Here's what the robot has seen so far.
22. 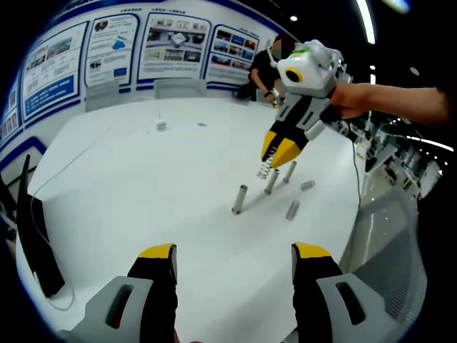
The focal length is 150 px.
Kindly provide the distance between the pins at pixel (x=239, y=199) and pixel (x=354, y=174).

around 63.2 centimetres

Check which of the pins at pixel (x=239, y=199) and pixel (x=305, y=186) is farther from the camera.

pixel (x=305, y=186)

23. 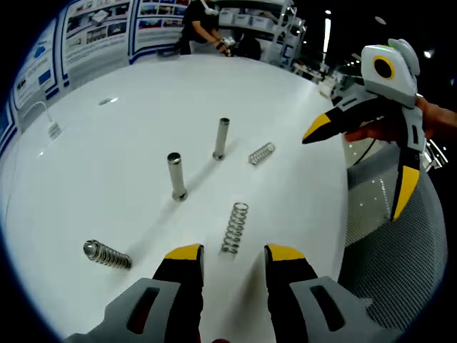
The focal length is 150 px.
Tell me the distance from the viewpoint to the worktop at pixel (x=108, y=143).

around 18.4 centimetres

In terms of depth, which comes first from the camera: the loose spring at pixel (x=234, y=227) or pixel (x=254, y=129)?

the loose spring at pixel (x=234, y=227)

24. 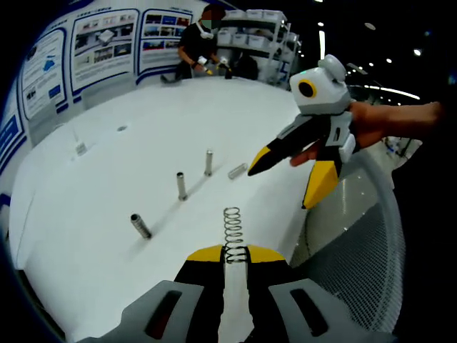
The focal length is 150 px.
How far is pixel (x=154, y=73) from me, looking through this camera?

around 173.9 centimetres

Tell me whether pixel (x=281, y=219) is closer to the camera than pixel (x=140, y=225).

no

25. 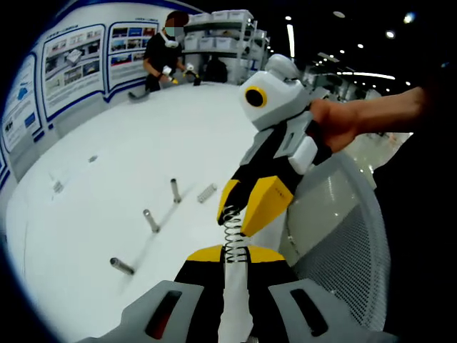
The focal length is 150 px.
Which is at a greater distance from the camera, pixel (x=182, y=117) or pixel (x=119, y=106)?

pixel (x=119, y=106)

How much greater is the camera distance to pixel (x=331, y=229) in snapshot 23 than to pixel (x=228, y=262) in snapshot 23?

around 3.9 centimetres

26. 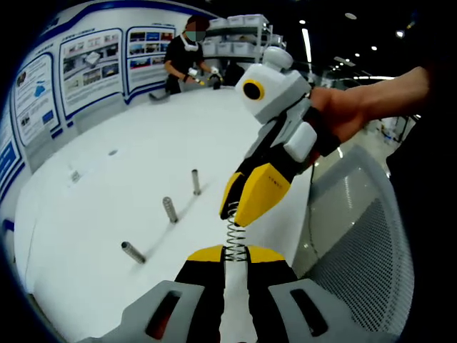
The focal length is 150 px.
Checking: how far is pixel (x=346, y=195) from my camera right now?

around 23.8 centimetres

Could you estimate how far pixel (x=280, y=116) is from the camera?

around 16.0 centimetres

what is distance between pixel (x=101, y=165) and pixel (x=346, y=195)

around 66.4 centimetres

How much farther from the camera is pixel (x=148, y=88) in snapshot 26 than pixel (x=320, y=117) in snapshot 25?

173.3 centimetres

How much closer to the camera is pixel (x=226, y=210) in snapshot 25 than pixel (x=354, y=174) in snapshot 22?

39.7 centimetres

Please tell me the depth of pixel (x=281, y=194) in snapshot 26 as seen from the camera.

around 11.3 centimetres

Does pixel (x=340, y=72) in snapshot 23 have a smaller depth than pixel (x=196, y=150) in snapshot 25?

no

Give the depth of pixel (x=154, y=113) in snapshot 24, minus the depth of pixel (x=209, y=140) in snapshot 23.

28.6 centimetres

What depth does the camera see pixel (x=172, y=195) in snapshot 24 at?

around 26.5 centimetres

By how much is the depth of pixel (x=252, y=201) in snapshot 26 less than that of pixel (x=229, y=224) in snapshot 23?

4.0 centimetres

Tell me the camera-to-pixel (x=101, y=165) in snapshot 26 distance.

around 35.4 centimetres

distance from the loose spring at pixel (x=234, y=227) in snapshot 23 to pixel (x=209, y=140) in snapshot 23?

around 13.7 centimetres

